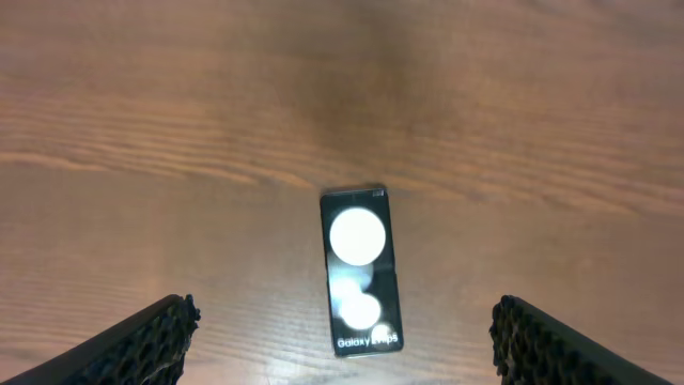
Q: Guess how far the phone is from the lens. [centimetres]
A: The phone sits about 33.9 centimetres away.
Q: how wide the phone is? [centimetres]
A: Approximately 6.7 centimetres.
Q: What's the biggest dimension of the phone? [centimetres]
A: It measures roughly 16.1 centimetres.
